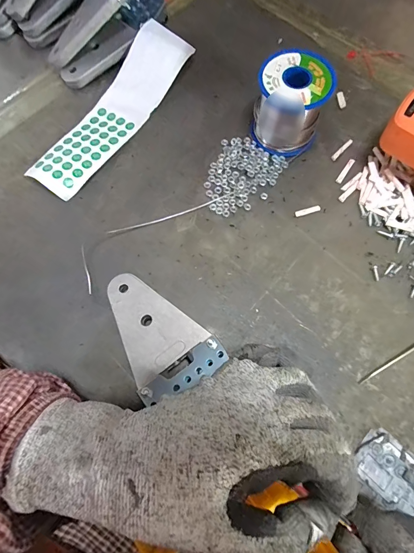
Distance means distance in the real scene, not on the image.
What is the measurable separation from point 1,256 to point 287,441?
0.290 m

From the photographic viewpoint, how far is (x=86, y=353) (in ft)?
0.896

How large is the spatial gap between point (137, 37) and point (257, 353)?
35.7 cm

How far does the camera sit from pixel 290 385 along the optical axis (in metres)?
0.187

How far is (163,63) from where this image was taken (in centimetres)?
34.9

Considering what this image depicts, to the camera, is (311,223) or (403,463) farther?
(311,223)

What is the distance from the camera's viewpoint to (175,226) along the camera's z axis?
0.310 m

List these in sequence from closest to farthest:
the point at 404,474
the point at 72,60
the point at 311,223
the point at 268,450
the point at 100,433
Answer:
1. the point at 268,450
2. the point at 100,433
3. the point at 404,474
4. the point at 311,223
5. the point at 72,60

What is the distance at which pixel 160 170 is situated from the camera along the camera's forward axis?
329 mm

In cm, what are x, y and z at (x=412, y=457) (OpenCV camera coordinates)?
(15.3, 13.4, 24.5)

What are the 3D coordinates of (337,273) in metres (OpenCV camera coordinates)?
(0.117, -0.003, 0.292)

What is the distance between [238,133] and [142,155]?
0.335 ft

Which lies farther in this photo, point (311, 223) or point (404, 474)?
point (311, 223)

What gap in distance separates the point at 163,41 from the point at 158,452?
1.271ft

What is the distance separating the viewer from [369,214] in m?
0.306

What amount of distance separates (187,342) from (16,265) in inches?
6.94

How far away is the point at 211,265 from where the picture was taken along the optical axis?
29.7 cm

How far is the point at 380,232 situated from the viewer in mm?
302

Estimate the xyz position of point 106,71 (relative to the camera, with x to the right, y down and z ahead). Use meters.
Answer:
(-0.112, -0.227, 0.363)

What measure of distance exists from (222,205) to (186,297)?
0.095m

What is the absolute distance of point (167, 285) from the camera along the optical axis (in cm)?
29.5

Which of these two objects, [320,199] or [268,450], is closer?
[268,450]

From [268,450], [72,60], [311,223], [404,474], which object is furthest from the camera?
[72,60]
